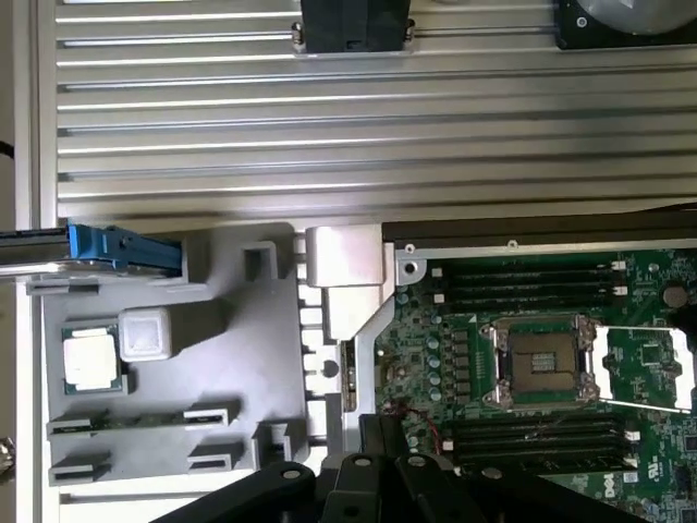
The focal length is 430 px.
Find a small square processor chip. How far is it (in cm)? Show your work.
Position in the image: (89, 361)
Edge pixels: (88, 329), (95, 390)
Span in pixels = √((95 − 88)² + (390 − 329)²) = 61 px
Physical span ≈ 5.0 cm
Depth = focal length × physical span ÷ span in pixels = 430 × 5.0 ÷ 61 = 35.2 cm
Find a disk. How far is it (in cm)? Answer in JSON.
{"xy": [27, 268], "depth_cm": 22.0}
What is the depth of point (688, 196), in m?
0.381
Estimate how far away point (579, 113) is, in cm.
38.4
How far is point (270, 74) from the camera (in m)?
0.381
